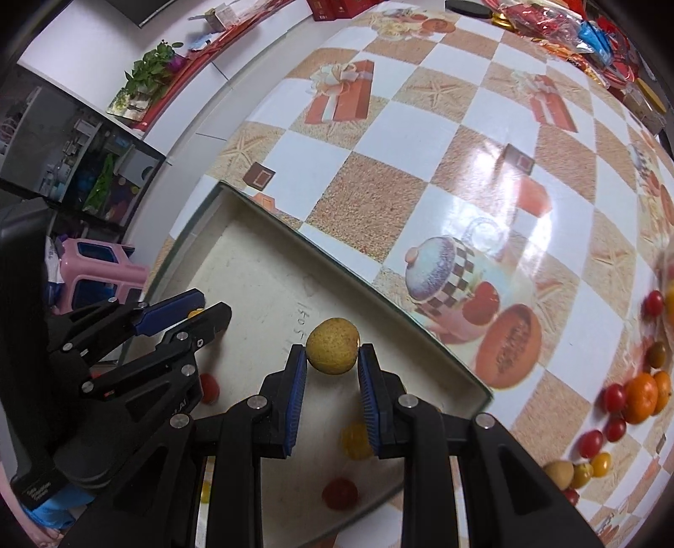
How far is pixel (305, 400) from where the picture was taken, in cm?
Maybe 15.1cm.
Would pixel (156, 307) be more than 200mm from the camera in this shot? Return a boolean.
false
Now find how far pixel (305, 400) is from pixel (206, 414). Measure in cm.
Around 8.8cm.
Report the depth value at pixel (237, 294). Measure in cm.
It's about 17.5cm away.
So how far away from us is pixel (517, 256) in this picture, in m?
The camera is 0.131m from pixel (517, 256).
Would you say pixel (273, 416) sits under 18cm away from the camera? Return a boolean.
true
